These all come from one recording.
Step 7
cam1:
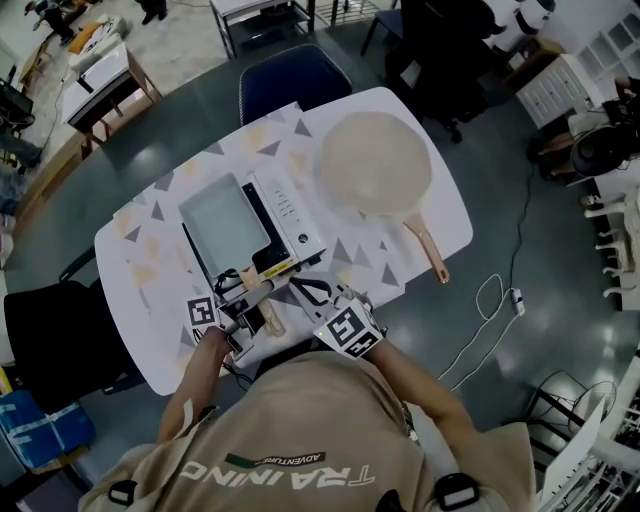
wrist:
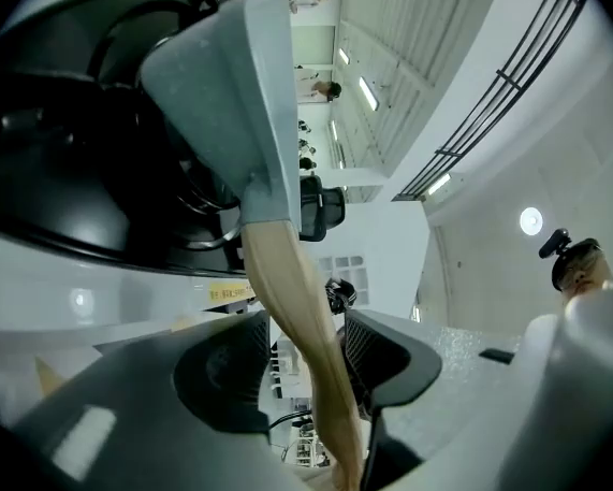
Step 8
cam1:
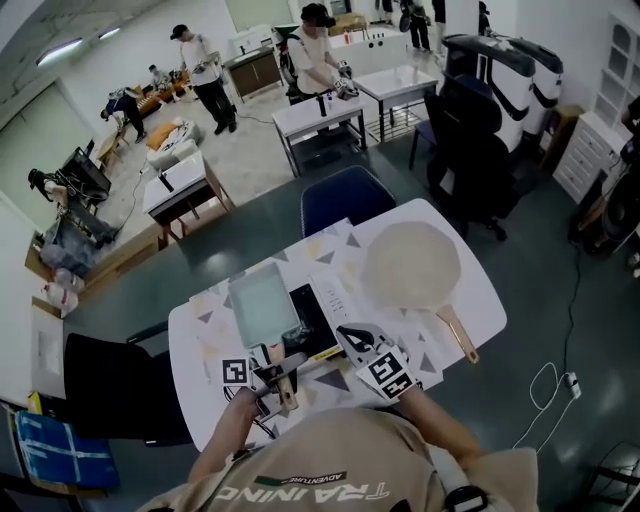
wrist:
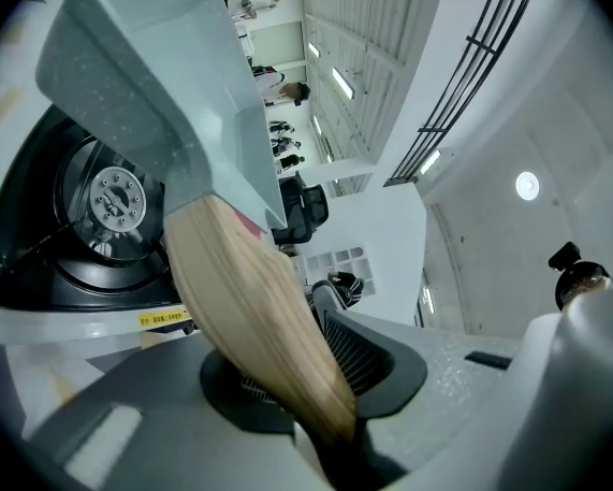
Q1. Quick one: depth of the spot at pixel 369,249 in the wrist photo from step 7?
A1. It's about 313 cm away.

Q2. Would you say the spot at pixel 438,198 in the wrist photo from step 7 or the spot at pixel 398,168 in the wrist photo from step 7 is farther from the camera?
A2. The spot at pixel 438,198 in the wrist photo from step 7 is more distant.

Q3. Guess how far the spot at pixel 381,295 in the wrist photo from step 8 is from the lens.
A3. 294 cm.

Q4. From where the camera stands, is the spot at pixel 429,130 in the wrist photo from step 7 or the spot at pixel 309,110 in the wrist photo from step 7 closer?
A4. The closer one is the spot at pixel 429,130 in the wrist photo from step 7.

